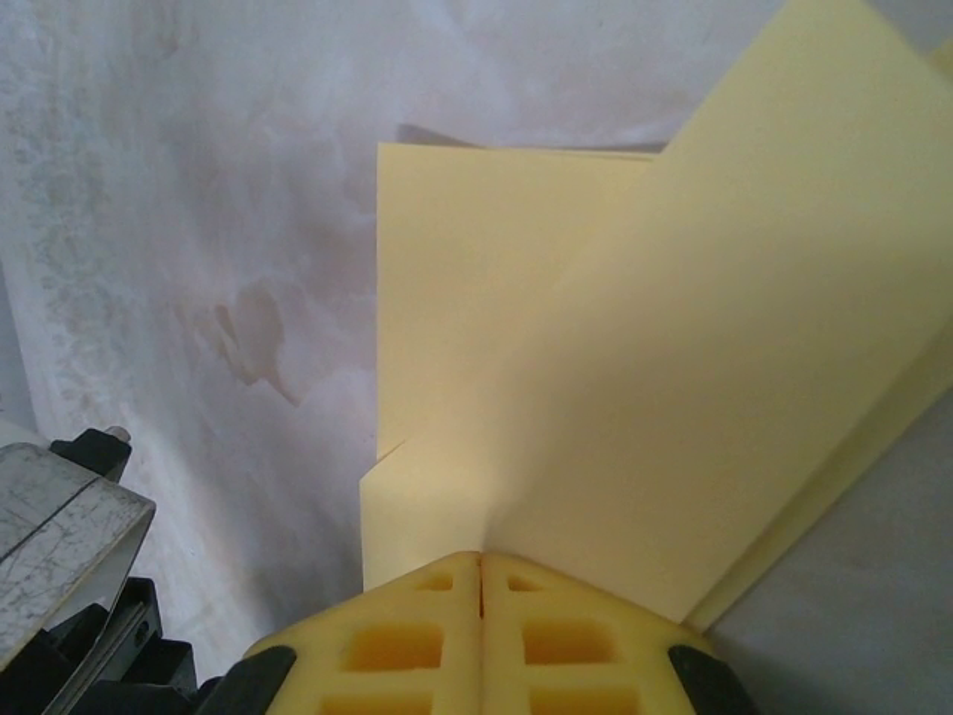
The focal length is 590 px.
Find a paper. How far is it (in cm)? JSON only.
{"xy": [712, 349], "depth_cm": 6.3}
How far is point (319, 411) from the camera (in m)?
0.128
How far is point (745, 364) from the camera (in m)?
0.061
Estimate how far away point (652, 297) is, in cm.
6.7
